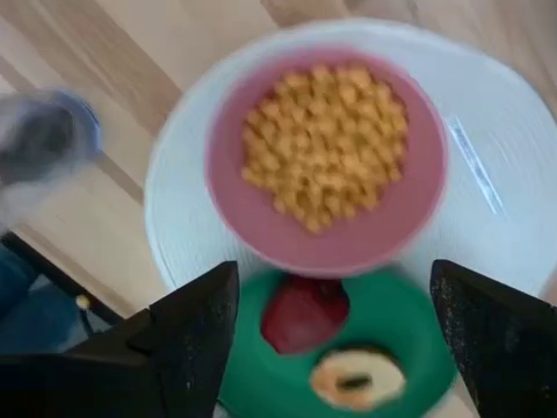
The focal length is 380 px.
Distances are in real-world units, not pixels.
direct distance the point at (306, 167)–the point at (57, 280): 29.8 cm.
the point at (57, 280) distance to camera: 39.9 cm.
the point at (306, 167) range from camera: 27.3 cm.
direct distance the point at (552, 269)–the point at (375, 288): 16.3 cm.
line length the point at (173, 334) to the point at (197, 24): 25.4 cm.
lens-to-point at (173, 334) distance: 6.6 cm.
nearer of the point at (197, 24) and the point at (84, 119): The point at (197, 24).
